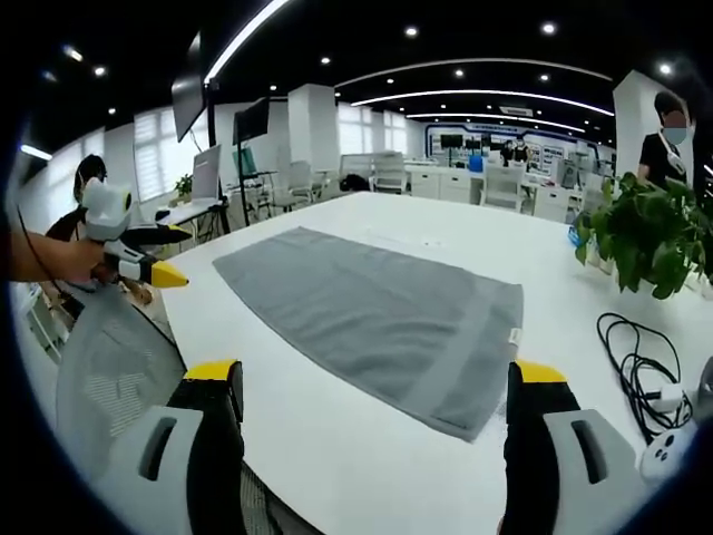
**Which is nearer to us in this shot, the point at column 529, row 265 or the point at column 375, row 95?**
point at column 529, row 265

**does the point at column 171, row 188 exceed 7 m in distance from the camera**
No.

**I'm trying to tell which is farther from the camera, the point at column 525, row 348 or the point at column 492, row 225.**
point at column 492, row 225

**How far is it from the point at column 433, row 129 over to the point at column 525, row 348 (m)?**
7.06

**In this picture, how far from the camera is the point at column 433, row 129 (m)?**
5.91

